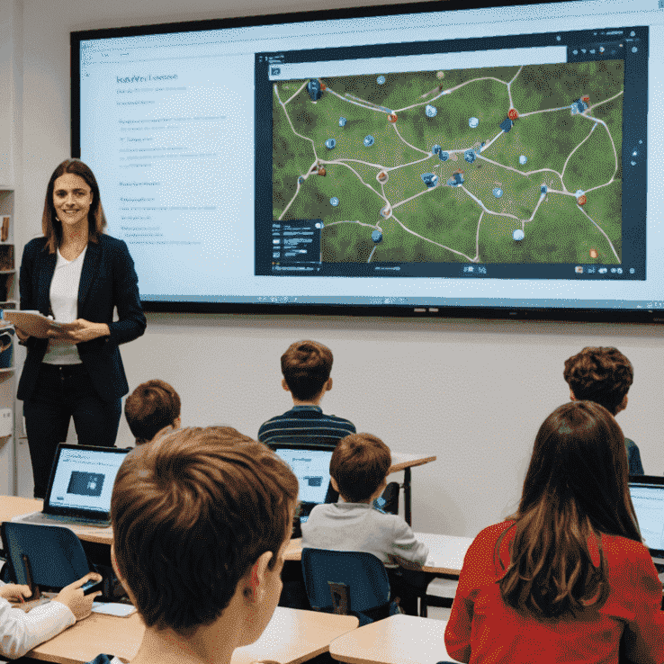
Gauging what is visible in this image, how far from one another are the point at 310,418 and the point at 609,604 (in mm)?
2168

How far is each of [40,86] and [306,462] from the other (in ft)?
12.5

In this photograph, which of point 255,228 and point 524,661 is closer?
point 524,661

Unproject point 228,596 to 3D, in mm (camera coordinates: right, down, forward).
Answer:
(-106, 273, 1300)

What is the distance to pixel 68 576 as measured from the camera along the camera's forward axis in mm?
3772

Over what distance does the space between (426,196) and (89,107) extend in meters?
2.05

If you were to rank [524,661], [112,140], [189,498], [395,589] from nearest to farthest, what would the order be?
[189,498] < [524,661] < [395,589] < [112,140]

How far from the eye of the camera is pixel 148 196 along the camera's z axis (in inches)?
274

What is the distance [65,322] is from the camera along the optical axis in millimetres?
5161

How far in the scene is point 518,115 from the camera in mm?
6141

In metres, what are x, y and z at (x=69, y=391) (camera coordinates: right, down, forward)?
(-1.10, 0.25, 5.27)

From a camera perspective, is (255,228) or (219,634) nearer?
(219,634)

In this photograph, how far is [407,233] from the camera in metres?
6.41

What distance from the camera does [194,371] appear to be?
7.03 metres

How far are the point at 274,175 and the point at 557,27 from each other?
1556 mm

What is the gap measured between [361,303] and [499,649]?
4.11 m

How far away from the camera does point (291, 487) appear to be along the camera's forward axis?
1363 mm

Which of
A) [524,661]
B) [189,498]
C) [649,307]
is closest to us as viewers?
[189,498]

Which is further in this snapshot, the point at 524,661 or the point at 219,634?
the point at 524,661

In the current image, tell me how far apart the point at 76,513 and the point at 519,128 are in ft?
9.86

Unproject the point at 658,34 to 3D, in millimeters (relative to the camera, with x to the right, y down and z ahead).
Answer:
(1420, -1299, 5883)

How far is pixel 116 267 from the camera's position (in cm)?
546

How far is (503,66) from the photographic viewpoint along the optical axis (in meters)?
6.18
